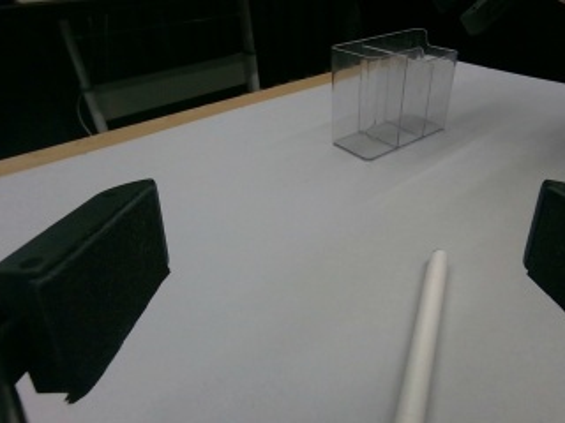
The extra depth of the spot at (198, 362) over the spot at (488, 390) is 3 centimetres.
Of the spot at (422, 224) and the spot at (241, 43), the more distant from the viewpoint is the spot at (241, 43).
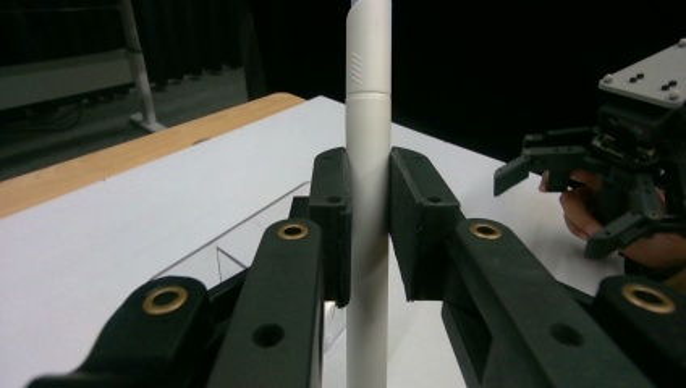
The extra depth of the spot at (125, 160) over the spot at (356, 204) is 36 centimetres.
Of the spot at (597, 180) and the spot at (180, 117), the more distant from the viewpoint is the spot at (180, 117).
